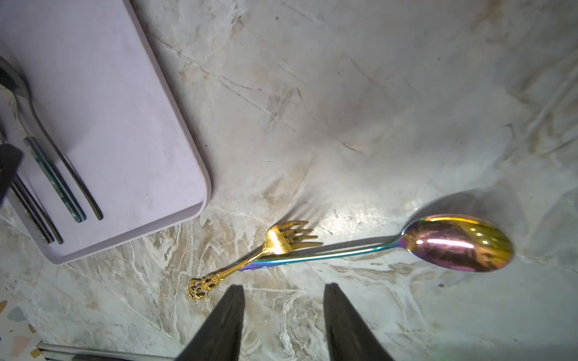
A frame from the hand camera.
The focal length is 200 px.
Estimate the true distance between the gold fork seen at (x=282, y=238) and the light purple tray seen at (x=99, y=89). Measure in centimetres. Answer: 22.9 centimetres
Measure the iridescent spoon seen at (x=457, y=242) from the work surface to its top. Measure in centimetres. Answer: 2.3 centimetres
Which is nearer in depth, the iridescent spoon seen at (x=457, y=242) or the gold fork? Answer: The iridescent spoon
